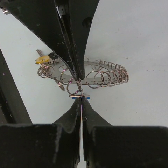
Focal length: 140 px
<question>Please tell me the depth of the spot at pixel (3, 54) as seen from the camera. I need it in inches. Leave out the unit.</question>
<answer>10.9</answer>
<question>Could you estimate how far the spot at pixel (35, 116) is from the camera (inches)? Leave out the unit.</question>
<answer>11.1</answer>
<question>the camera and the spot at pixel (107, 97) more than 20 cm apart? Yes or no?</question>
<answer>Yes.</answer>
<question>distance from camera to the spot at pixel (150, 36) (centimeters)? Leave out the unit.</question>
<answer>32.9</answer>
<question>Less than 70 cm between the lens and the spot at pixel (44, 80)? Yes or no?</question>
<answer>Yes.</answer>
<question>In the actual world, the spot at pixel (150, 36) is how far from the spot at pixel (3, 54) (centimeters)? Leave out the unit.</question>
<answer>33.3</answer>
